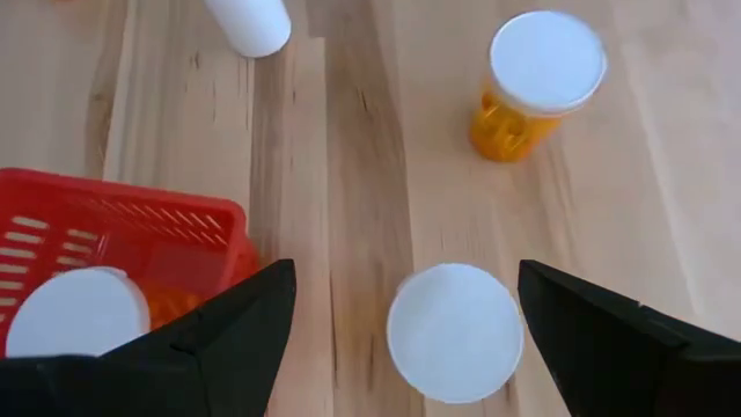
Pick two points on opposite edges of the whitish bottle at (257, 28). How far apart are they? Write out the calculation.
Real size ≈ 4.0 cm
Edges: (221, 28), (291, 28)
Size in pixels = 291 - 221 = 70 px
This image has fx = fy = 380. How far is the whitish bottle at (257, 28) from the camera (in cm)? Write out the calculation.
Distance = focal length * real size / size in pixels = 380 * 4.0 / 70 = 21.7 cm
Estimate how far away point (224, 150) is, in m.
0.217
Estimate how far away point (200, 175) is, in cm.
21.3
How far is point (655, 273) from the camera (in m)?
0.188
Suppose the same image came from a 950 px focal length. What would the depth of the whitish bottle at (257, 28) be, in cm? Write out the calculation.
Distance = focal length * real size / size in pixels = 950 * 4.0 / 70 = 54.3 cm
